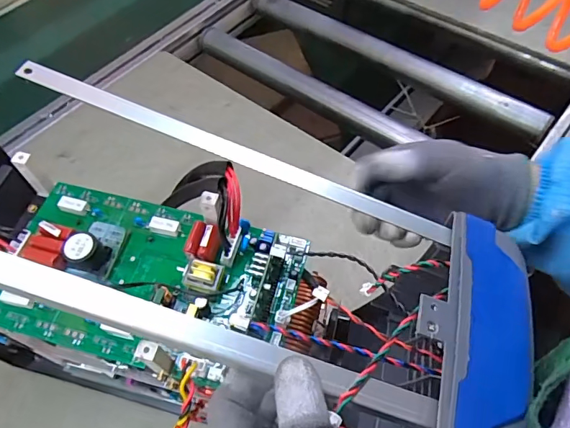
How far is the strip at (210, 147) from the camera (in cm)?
28.7
